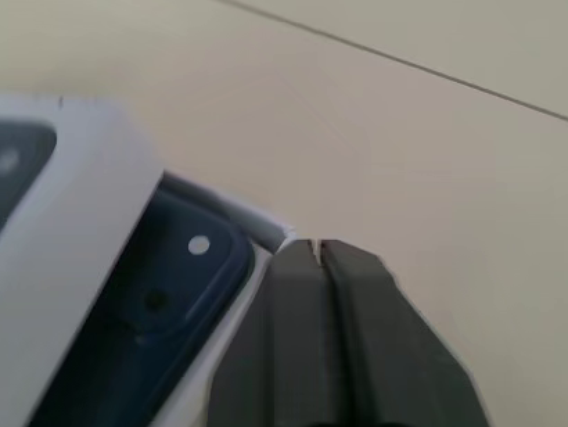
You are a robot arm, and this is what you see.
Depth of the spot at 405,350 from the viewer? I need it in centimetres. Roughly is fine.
It's roughly 7 cm from the lens.
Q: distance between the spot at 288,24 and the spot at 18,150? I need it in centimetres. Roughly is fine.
Roughly 16 cm.
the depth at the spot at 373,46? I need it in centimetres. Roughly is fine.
24 cm, roughly.
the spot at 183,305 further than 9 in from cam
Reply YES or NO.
NO.
